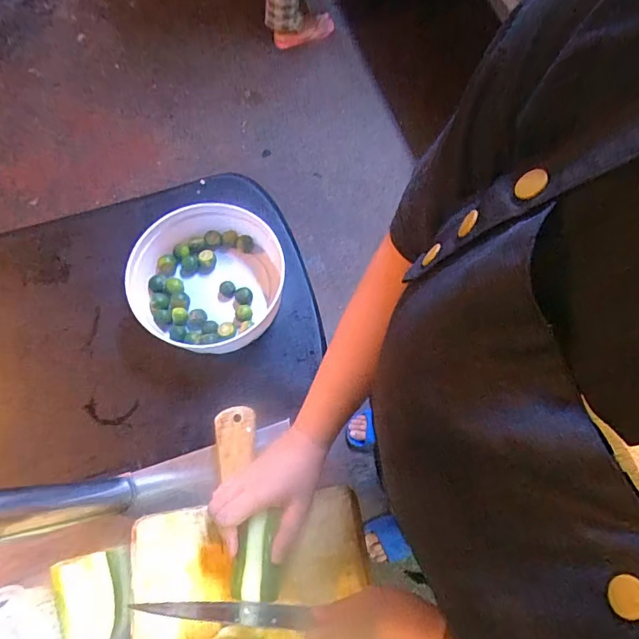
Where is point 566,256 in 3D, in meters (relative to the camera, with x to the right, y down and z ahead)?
(0.108, -0.028, 0.197)

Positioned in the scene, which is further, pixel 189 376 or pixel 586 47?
pixel 189 376

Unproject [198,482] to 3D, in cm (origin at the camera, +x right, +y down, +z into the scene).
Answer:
(-14.0, 18.9, 52.6)

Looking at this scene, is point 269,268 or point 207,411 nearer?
point 207,411

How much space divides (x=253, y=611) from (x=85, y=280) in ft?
1.73

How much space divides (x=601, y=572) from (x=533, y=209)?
16.0 cm

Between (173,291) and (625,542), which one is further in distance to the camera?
(173,291)

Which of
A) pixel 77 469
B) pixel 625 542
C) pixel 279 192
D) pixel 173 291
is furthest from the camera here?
pixel 279 192

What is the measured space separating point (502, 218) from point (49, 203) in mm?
1716

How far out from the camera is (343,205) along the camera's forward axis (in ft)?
5.46

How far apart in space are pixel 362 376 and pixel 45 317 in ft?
1.62

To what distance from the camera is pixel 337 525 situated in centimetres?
48.0

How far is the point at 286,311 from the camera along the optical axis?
0.67 metres

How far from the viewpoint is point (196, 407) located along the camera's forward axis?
0.62 meters

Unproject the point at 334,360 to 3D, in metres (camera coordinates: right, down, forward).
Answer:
(0.015, 0.041, 0.451)

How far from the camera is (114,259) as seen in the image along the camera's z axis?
71.2 cm

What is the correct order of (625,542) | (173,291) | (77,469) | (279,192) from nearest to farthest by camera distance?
1. (625,542)
2. (77,469)
3. (173,291)
4. (279,192)

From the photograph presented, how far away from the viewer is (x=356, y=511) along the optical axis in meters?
0.49

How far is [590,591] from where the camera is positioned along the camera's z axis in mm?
190

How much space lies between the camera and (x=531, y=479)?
0.704 feet

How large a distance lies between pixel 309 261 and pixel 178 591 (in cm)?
119.9

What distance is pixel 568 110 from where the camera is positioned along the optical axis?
0.20m

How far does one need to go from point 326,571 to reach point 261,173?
1.46m
